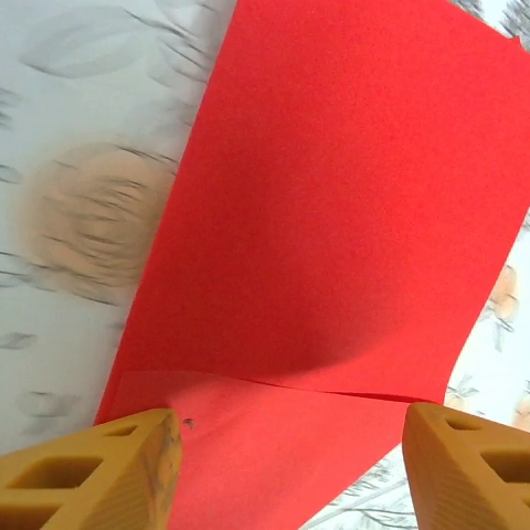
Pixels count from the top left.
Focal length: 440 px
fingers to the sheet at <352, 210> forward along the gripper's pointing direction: 3 centimeters.
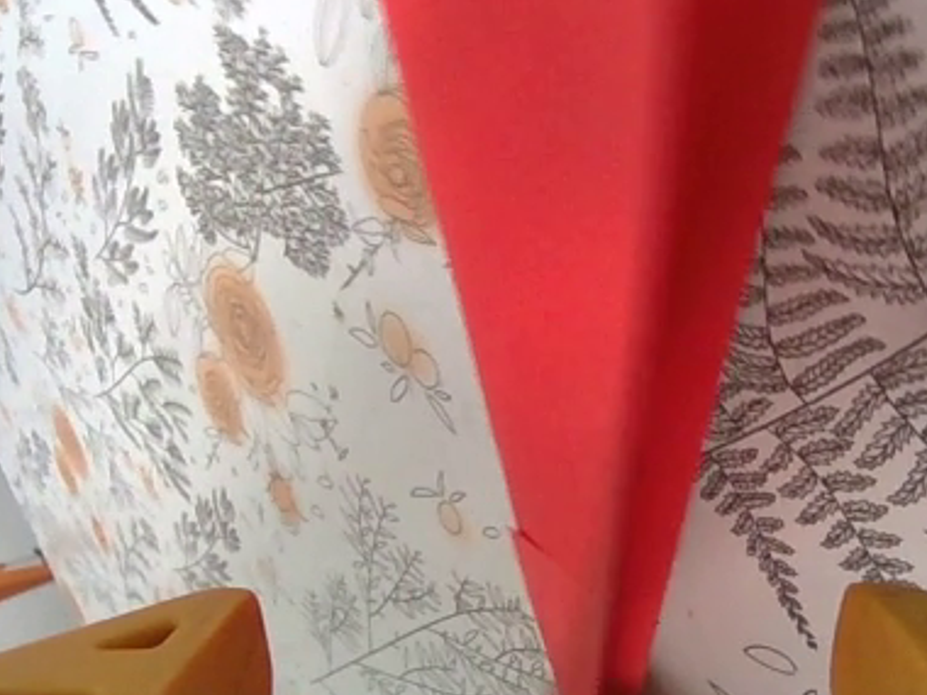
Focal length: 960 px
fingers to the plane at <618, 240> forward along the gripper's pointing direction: 5 centimeters.
